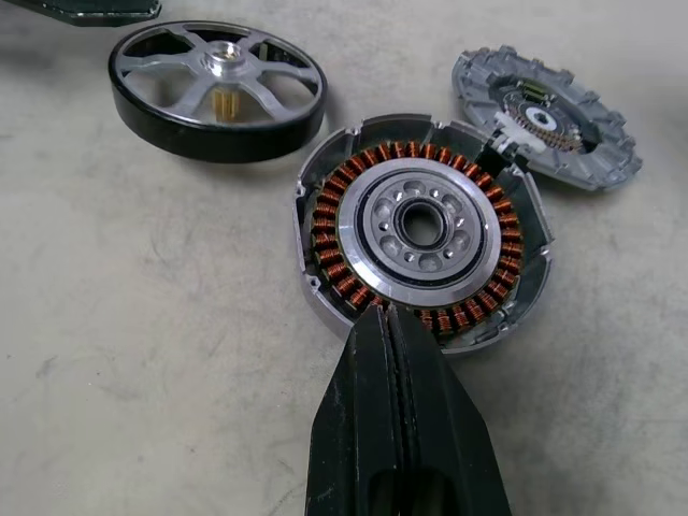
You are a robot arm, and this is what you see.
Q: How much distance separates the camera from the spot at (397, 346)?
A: approximately 0.080 meters
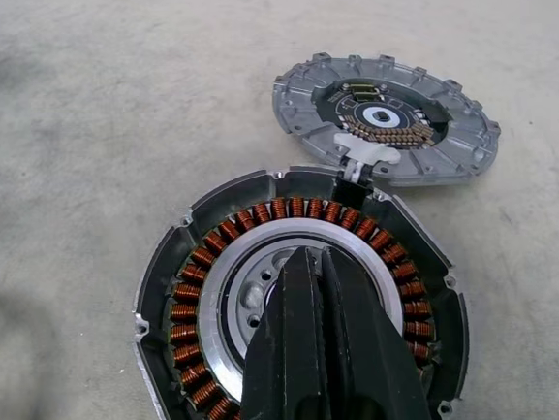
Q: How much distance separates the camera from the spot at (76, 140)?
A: approximately 0.147 meters
